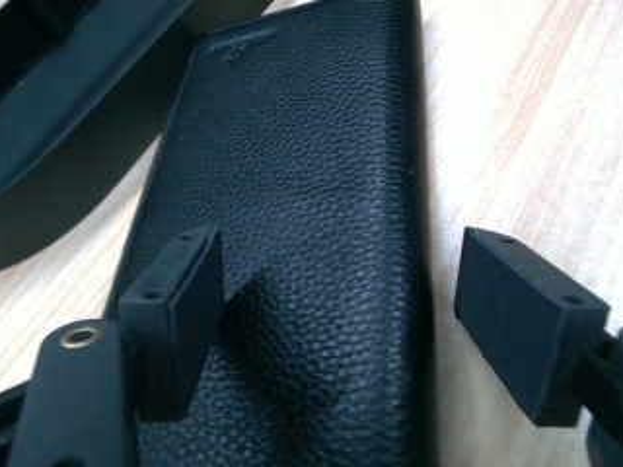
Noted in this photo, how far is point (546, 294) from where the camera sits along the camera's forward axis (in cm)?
6.6

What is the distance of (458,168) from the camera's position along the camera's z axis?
129mm

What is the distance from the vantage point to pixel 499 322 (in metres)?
0.08

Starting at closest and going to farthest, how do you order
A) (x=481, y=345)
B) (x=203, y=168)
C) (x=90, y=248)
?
1. (x=481, y=345)
2. (x=203, y=168)
3. (x=90, y=248)

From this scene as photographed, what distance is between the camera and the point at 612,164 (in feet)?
0.38

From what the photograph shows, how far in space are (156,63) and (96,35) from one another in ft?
0.39

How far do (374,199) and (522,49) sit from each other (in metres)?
0.09

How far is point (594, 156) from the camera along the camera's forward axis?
4.62 inches

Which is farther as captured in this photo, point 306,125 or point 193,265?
point 306,125

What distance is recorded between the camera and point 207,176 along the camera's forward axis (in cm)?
12.9

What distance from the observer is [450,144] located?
0.13 meters

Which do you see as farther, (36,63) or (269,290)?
(36,63)

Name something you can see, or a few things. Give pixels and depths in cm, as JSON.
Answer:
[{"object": "black leather wallet", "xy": [296, 195], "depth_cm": 10.8}]

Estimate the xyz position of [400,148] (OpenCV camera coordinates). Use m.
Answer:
(0.022, -0.021, 0.106)

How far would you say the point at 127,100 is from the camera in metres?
0.17

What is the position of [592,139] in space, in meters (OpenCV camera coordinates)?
(0.079, -0.027, 0.120)

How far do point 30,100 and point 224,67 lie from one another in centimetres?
15.4

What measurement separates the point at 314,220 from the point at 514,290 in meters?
0.05
